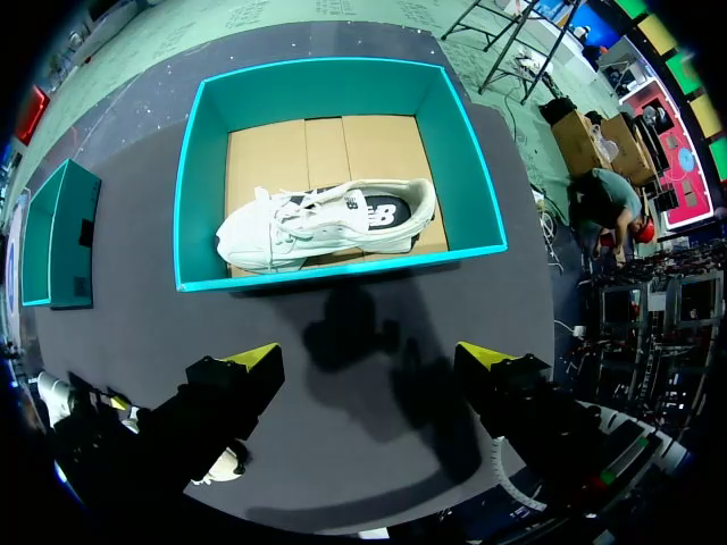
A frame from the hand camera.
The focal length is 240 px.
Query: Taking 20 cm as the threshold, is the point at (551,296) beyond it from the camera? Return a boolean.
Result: True
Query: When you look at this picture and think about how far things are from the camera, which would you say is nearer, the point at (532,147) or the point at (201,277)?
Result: The point at (201,277).
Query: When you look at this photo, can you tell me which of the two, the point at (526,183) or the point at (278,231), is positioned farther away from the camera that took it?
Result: The point at (526,183).
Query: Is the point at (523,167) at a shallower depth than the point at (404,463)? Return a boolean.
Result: False
